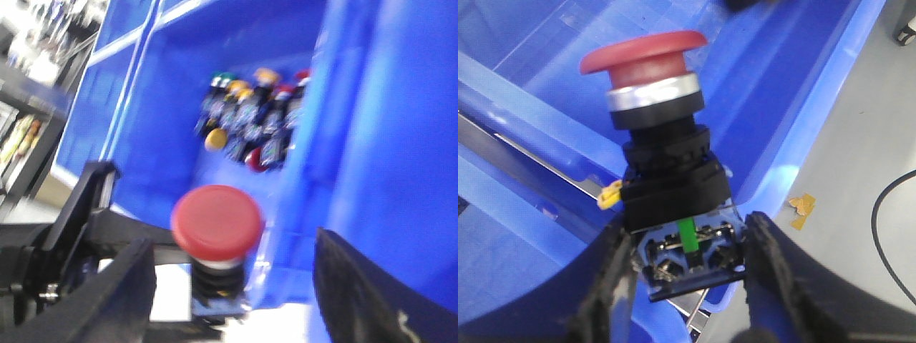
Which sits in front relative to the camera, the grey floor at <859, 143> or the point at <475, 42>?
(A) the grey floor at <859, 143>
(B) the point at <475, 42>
B
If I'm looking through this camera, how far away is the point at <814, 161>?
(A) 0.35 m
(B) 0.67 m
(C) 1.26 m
C
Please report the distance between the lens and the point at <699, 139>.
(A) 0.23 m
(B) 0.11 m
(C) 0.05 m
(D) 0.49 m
B
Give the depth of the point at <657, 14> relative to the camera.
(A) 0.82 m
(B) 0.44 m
B
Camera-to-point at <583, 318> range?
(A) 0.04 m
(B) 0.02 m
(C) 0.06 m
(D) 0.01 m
C
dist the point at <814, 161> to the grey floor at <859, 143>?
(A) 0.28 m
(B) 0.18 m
B
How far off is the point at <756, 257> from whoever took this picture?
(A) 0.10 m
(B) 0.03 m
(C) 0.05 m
A
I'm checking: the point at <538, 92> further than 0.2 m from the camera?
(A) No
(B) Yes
B
